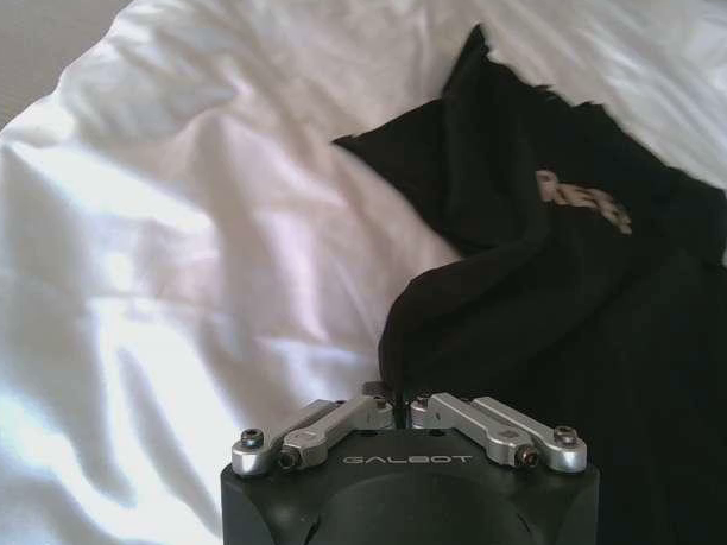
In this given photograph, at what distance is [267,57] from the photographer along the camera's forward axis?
0.46 metres

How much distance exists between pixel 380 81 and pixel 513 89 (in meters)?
0.17

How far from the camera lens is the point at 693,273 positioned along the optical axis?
50.7 cm

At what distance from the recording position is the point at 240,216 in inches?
12.47

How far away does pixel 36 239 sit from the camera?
264 mm

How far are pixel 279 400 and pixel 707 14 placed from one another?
1402 mm

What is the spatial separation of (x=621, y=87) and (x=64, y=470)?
908 mm

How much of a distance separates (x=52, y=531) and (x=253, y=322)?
0.13 m

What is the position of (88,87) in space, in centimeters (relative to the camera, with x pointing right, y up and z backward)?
(-20.2, 13.6, -34.5)

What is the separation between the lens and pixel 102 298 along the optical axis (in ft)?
0.84

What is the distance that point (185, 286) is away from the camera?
0.27 m

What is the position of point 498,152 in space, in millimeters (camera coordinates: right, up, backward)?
(133, 119, -464)

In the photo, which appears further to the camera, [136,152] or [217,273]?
[136,152]

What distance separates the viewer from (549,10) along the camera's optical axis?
904 millimetres

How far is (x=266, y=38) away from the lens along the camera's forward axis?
18.95 inches

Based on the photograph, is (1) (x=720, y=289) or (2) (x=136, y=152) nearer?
(2) (x=136, y=152)

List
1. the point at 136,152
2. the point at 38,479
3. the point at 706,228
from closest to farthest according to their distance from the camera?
the point at 38,479
the point at 136,152
the point at 706,228

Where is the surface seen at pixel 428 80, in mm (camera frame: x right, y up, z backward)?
(71, 212, -519)

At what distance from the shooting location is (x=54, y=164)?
29.6 cm

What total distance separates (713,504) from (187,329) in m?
0.37

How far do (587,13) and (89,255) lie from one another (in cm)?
110.4

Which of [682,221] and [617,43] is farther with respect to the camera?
[617,43]

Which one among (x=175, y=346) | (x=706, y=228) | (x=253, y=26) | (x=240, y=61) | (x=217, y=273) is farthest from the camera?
(x=706, y=228)
